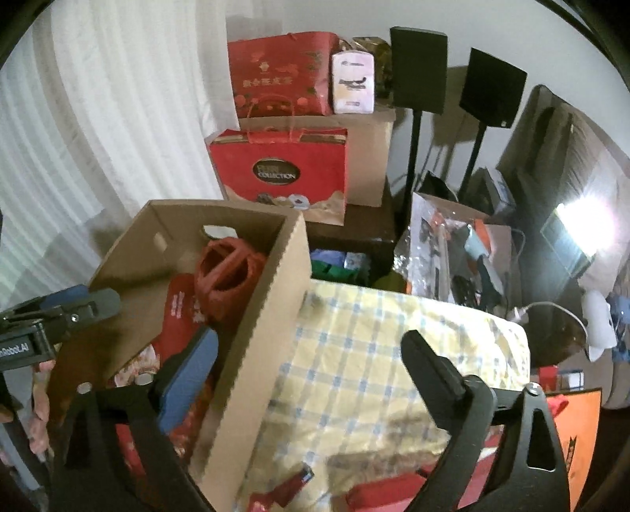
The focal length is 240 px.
(1) How far from point x=408, y=383 is point x=165, y=387 in millimetres? Use a full sentence.
Solution: Taking depth into account, point x=165, y=387 and point x=408, y=383 are 253 mm apart.
(2) Tell me the distance from the camera to point x=165, y=387. (in millimetres) Use a full sentence.
Solution: Point x=165, y=387 appears at a camera distance of 62 mm.
(3) What is the Euclidean distance between point x=310, y=379 and point x=433, y=229 in millimetres? Use a full sentence.
Solution: Measured in 3D, the distance from point x=310, y=379 to point x=433, y=229 is 499 mm.
(4) Point x=510, y=243 is how far from the camera in millimetres? Use a full sentence.
Solution: In this image, the depth of point x=510, y=243 is roughly 522 mm.
(5) Depth to point x=408, y=383, please. (in millimetres) Use a full sentence.
Solution: Point x=408, y=383 appears at a camera distance of 233 mm.
(6) Now find how far point x=238, y=465 is from point x=510, y=243. (in millimetres) Use a full sentence.
Solution: The segment joining point x=510, y=243 and point x=238, y=465 has a length of 783 mm.
(7) Less than 1100 mm between the lens and point x=433, y=229? Reply YES or NO.
Solution: YES
